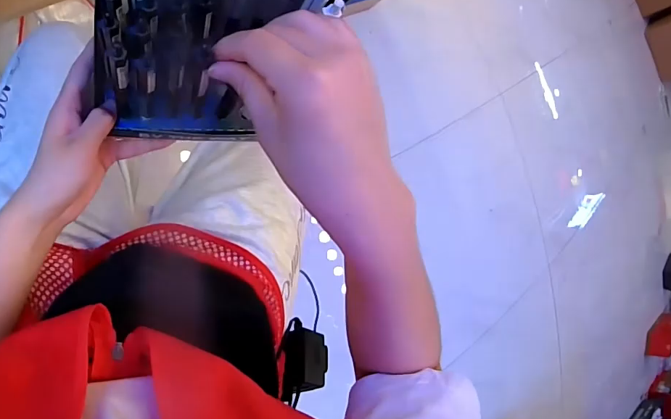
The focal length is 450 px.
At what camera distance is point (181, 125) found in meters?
0.303

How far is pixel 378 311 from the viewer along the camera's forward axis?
0.288m

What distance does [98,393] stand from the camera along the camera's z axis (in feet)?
0.765

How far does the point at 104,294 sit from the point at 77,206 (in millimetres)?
102

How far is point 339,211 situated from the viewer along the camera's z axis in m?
0.223

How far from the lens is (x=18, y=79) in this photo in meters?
0.399

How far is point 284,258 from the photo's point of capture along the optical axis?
1.695 feet

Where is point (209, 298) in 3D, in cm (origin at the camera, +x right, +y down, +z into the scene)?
(-11.7, 8.7, 41.3)

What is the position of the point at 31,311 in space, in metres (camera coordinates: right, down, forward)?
(-0.268, 0.104, 0.334)

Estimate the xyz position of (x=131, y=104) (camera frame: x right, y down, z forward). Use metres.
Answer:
(-0.146, -0.077, 0.293)

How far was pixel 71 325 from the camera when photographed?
23.5 centimetres

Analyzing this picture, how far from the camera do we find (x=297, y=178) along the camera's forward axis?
0.716 feet

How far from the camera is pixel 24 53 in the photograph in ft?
1.363
